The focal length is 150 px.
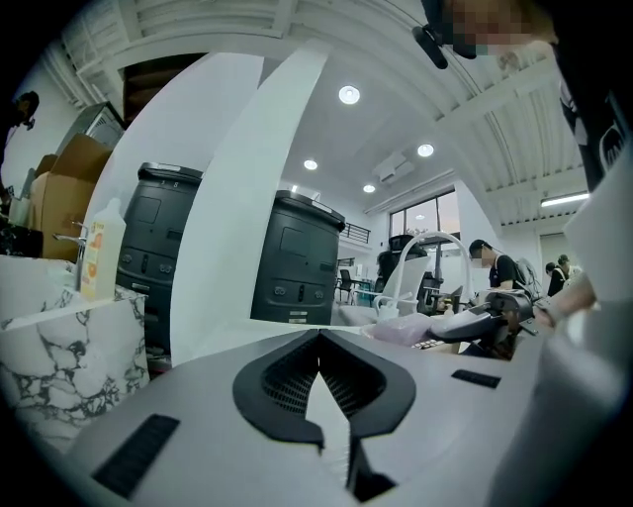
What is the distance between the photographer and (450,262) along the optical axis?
384.5cm

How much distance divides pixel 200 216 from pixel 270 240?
14.70 inches

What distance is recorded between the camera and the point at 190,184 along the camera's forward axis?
590 mm

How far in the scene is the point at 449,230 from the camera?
158.53 inches

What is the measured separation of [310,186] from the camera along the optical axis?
581.1 centimetres

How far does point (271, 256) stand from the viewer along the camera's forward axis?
2.236ft

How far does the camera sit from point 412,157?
13.141 feet

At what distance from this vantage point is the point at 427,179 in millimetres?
4255

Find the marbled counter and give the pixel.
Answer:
(68,347)

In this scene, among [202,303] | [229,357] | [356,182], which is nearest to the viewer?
[229,357]

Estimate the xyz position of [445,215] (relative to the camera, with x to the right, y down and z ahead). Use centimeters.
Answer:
(454.7, -135.7, 418.4)

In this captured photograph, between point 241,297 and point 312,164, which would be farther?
point 312,164

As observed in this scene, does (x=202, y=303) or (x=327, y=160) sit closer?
(x=202, y=303)

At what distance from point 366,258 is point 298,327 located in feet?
22.375

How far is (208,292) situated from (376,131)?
5.313 meters

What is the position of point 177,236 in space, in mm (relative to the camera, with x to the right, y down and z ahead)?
(-660, -86, 562)

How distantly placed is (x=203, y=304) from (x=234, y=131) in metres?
0.523

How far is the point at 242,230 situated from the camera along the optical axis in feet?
1.200
